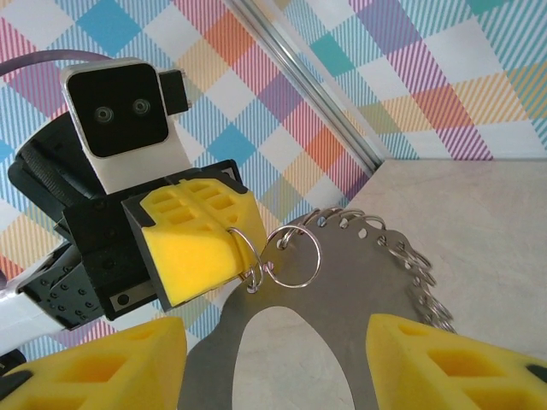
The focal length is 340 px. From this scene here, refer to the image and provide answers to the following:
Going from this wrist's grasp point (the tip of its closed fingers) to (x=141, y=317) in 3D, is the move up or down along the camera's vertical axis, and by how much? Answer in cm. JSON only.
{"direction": "down", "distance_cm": 21.9}

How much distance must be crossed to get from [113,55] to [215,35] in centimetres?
22.1

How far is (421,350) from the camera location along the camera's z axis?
69 mm

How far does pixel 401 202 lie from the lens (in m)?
0.694

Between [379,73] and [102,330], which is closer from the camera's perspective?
[379,73]

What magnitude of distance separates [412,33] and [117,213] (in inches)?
20.73

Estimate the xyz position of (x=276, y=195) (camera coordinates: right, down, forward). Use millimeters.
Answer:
(17, -27, 842)

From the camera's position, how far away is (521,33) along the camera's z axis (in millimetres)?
404

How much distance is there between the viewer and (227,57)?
29.87 inches

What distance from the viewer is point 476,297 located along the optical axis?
1.446 ft

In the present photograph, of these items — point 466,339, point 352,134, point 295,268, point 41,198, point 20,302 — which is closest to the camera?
point 466,339

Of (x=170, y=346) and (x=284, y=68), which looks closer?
(x=170, y=346)

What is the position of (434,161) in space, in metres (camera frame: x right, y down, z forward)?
(0.351, -0.096, 0.710)

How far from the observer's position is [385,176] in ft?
2.636

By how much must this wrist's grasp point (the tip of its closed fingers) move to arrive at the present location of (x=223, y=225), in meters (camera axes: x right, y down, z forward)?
(-0.019, -0.028, 0.036)

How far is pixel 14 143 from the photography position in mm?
644

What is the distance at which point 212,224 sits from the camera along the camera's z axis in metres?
0.129

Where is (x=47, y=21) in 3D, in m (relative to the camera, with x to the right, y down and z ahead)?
(-0.425, -0.353, 0.637)

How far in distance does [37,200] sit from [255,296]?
0.678 ft

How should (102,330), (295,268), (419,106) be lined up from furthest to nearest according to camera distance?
1. (102,330)
2. (419,106)
3. (295,268)

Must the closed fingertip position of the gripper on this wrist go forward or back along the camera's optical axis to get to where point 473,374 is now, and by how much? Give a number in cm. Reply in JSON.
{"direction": "back", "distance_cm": 2.4}

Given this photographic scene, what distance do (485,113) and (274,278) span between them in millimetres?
561

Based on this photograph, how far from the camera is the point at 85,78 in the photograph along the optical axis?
0.491ft

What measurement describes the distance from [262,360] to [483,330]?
400 mm

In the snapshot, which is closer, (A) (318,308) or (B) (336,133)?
(A) (318,308)

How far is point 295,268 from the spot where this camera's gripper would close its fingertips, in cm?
4.2

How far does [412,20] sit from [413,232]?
34.7 centimetres
